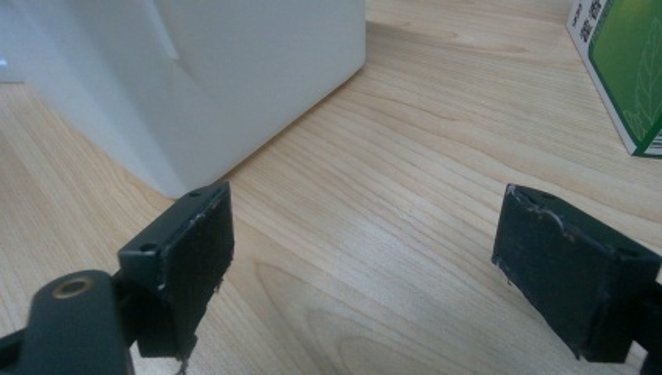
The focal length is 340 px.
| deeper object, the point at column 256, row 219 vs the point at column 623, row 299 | The point at column 256, row 219 |
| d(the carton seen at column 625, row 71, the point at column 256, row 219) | 19.3 cm |
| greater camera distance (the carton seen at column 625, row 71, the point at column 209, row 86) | The carton seen at column 625, row 71 |
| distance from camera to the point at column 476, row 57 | 23.1 cm |
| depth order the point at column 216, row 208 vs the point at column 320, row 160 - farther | The point at column 320, row 160 |
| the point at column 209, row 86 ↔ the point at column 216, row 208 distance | 8.1 cm |
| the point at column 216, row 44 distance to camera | 13.8 cm |
